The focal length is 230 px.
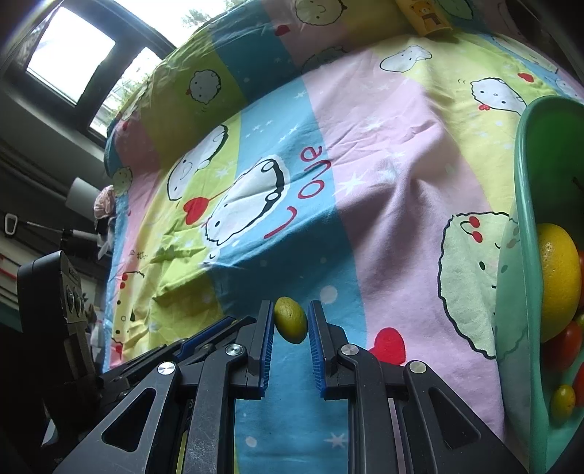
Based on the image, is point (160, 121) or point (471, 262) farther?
point (160, 121)

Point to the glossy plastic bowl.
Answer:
(526,233)

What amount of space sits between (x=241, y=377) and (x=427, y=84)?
258 millimetres

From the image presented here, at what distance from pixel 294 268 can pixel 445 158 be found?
0.133 metres

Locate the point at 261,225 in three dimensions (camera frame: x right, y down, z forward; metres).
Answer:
(-0.022, -0.019, 0.172)

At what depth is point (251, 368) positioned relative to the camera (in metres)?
0.074

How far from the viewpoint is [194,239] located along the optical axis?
242 millimetres

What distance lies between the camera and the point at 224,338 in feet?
0.448

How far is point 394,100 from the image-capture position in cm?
17.0

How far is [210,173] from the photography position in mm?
290

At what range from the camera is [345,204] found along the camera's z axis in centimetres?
13.3

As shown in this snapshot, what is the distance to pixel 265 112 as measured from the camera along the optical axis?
0.293 meters

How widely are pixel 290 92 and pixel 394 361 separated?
35.2 cm

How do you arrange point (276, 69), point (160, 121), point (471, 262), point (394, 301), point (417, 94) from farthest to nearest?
point (160, 121) → point (276, 69) → point (417, 94) → point (394, 301) → point (471, 262)

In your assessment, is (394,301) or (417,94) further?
(417,94)

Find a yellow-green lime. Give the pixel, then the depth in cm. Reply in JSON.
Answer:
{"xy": [289, 320], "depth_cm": 11.6}

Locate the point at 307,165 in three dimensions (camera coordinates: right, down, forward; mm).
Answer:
(15, -76, 194)

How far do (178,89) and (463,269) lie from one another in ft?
1.747

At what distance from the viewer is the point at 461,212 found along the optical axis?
0.106m
